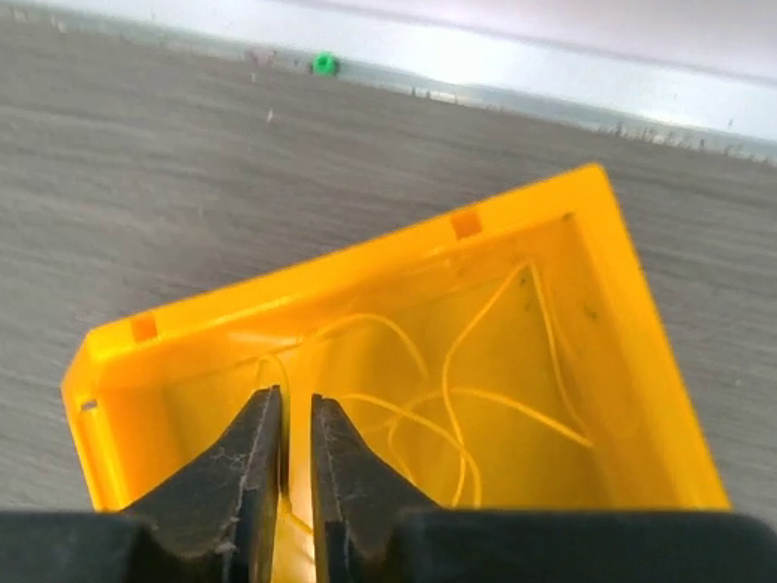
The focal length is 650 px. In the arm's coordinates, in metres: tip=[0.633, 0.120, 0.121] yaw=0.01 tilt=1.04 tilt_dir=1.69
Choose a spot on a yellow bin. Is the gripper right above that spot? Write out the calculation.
Yellow bin: at (163, 415)
Going straight down, the gripper lands at: (341, 418)
Gap right in the picture ~ -0.066 m
Gap up in the picture ~ 0.001 m
Picture right, in the arm's axes = (cos(yaw), sin(yaw)) = (cos(0.01), sin(0.01)) = (1.000, 0.010)
Picture up, in the arm's axes = (-sin(yaw), cos(yaw)) = (-0.010, 1.000)
Move = gap right * picture right + gap up * picture up = -0.066 * (1.000, 0.010) + 0.001 * (-0.010, 1.000) = (-0.066, 0.000) m
New position = tip + move = (0.633, 0.120) + (-0.066, 0.000) = (0.567, 0.120) m
Distance to move = sqrt((-0.066)**2 + 0.000**2) = 0.066 m
Lined up (within 0.02 m)? 0.066 >= 0.02, so no
